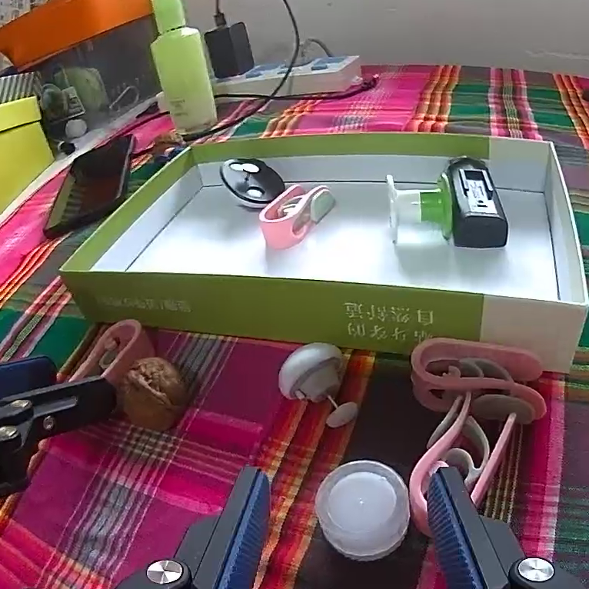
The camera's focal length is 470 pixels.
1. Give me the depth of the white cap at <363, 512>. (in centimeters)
13.2 cm
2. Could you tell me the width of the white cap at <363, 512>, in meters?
0.028 m
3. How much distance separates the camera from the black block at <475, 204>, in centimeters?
21.9 cm
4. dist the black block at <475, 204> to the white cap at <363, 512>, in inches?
6.3 in
